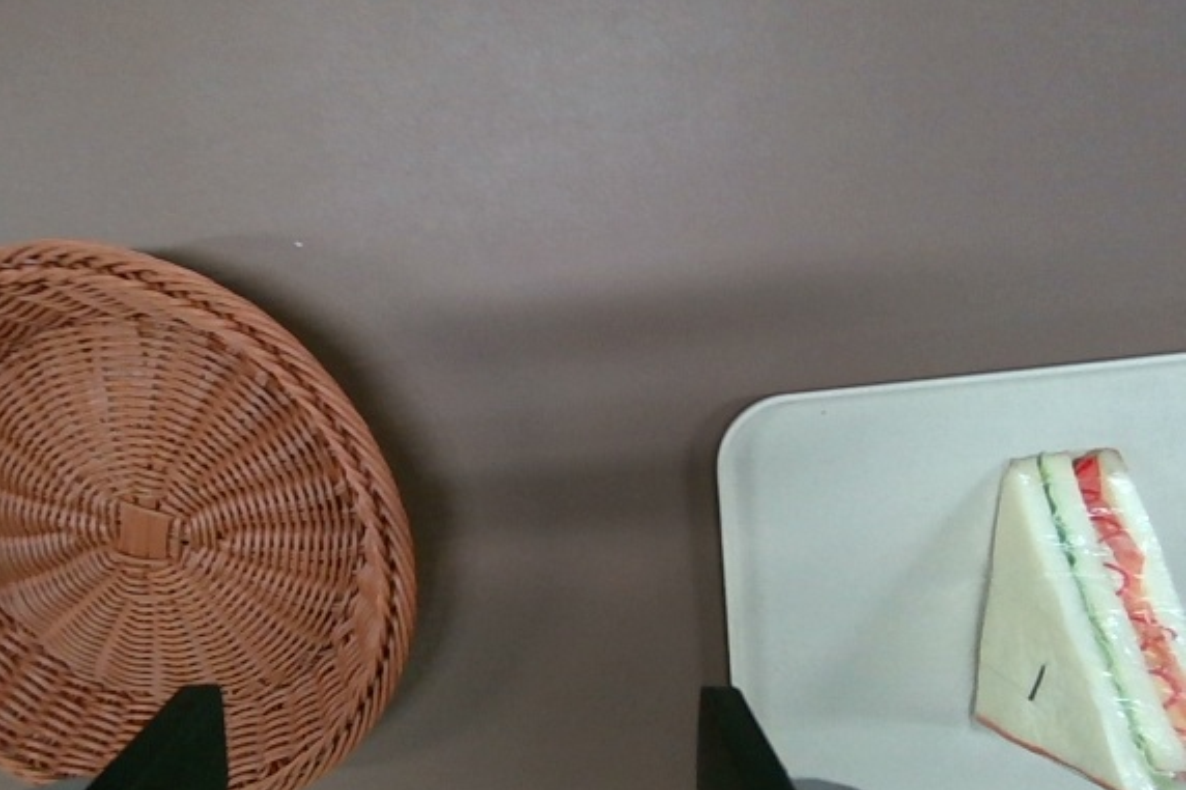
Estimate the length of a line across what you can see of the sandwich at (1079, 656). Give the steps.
Physical size ≈ 13.9 cm
Opposite edges: (1079, 453), (1079, 772)
Size in the image = 772 − 453 = 319 px
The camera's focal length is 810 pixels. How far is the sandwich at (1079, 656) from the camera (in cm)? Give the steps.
Distance from the camera = focal length × physical size / size in the image = 810 × 13.9 / 319 = 35.3 cm
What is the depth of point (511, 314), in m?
0.38
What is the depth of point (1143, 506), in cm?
37.8
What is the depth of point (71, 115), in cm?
36.8
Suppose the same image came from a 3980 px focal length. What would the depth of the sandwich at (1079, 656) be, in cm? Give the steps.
Distance from the camera = focal length × physical size / size in the image = 3980 × 13.9 / 319 = 173.4 cm
